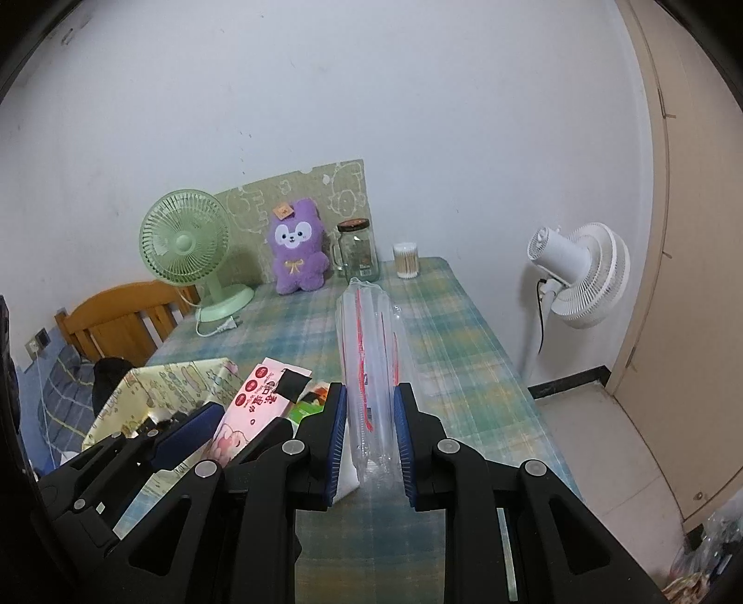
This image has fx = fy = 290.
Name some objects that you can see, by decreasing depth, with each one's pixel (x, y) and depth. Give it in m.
- green patterned board: [338, 190]; 0.649 m
- purple plush toy: [295, 241]; 0.622 m
- glass jar: [354, 254]; 0.618 m
- cotton swab container: [406, 254]; 0.614 m
- white electric fan: [588, 268]; 0.534 m
- green electric fan: [184, 237]; 0.477 m

